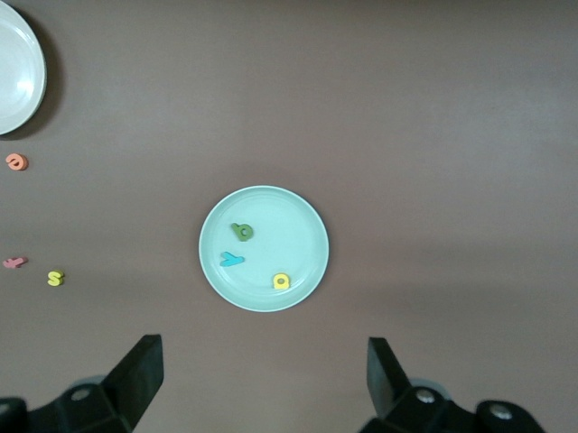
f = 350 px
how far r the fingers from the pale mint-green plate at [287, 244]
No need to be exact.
0.39 m
